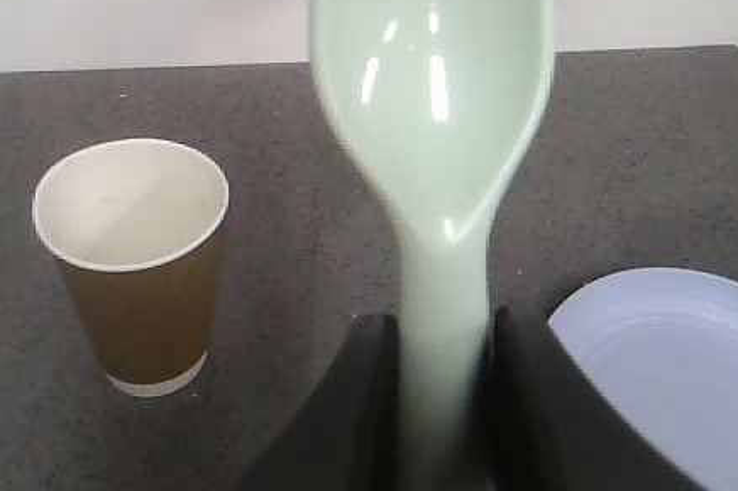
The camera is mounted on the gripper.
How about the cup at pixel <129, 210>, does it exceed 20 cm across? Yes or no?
no
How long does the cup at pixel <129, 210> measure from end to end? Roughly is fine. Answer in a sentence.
My estimate is 13 cm.
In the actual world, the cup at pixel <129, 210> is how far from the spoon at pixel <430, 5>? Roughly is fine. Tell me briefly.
Roughly 38 cm.
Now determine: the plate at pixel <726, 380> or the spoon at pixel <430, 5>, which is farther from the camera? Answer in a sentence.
It's the plate.
